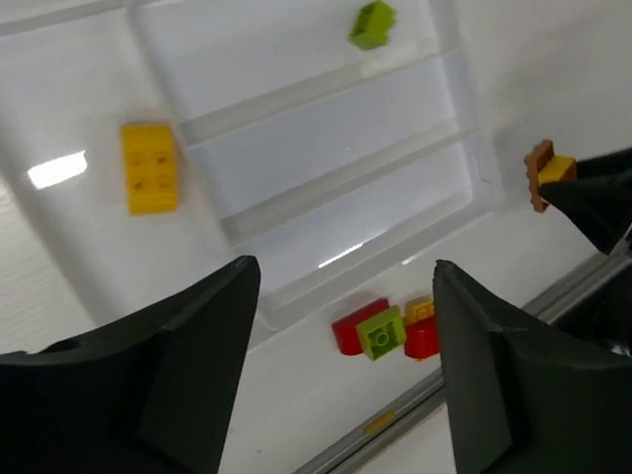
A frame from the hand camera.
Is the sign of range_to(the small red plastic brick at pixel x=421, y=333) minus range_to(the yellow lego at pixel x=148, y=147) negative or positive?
positive

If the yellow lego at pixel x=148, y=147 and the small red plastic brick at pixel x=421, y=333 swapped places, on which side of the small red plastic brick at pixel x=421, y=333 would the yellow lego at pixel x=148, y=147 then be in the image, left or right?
right

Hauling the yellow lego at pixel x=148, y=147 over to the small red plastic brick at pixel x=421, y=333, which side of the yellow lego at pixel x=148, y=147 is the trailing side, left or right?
left

